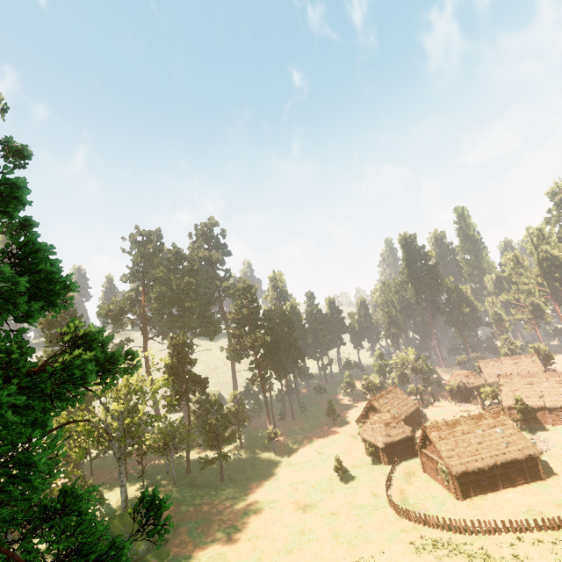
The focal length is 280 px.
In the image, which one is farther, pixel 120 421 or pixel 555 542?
pixel 120 421

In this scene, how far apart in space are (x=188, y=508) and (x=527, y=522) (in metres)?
40.9

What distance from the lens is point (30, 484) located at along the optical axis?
551 centimetres

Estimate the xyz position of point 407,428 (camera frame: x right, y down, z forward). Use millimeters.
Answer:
(21511, 25109, 47969)

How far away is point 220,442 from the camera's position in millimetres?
49594

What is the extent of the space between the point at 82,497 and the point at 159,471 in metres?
58.8

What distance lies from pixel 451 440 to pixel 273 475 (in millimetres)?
29359

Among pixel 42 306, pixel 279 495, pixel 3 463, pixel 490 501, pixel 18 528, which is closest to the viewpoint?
pixel 3 463

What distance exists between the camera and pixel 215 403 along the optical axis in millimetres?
49500

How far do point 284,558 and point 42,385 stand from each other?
118 ft

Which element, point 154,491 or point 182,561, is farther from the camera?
point 182,561

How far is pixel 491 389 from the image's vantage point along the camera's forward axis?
59.0 metres

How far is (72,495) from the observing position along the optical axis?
326 inches

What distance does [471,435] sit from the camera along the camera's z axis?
39375 mm

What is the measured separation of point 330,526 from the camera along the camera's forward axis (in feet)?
110

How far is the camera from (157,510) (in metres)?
7.25

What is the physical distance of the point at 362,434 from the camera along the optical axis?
51.2 meters

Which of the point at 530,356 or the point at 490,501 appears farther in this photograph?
the point at 530,356

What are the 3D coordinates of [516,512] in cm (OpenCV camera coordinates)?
(2675, 2625, 3188)

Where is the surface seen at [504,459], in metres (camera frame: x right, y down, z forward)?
(29.18, 23.33, 36.69)

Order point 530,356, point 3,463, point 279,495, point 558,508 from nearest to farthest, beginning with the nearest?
point 3,463 < point 558,508 < point 279,495 < point 530,356

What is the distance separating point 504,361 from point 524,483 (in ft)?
144

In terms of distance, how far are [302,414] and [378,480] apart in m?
38.5
